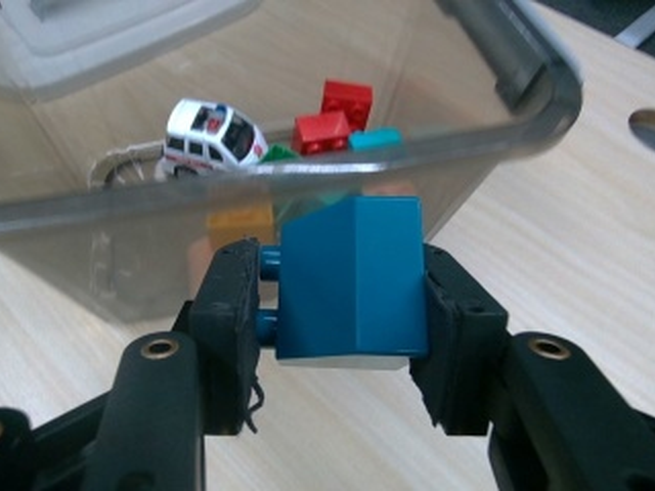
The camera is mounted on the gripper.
Need the farther of point 504,150 and point 387,447 from the camera. Answer in JSON.

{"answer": "point 387,447"}

Point 594,78 is how far from the camera? Give it in meters. Answer in JSON.

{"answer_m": 0.383}

Range to point 631,35? Give it in meters. Answer in JSON.

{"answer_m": 1.485}

Does the camera see point 621,33 from a shorter distance than point 400,226? Answer in JSON.

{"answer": false}

Could you check if point 348,412 is closer to the camera than 0.14 m? Answer in JSON.

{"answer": false}

